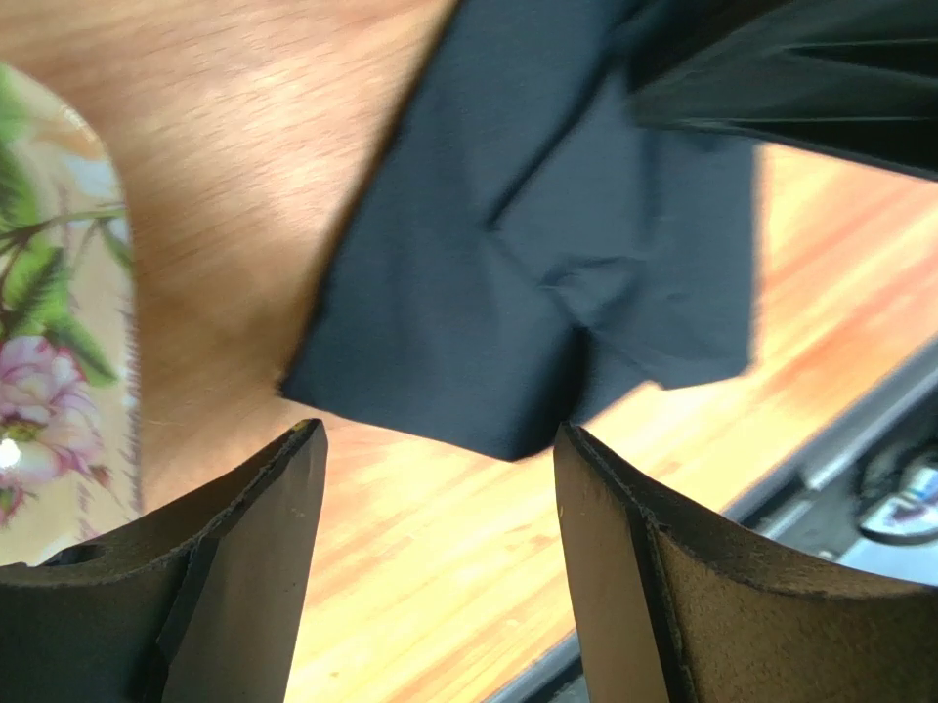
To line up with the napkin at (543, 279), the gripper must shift right.
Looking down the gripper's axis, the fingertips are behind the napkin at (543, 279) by 0.053 meters.
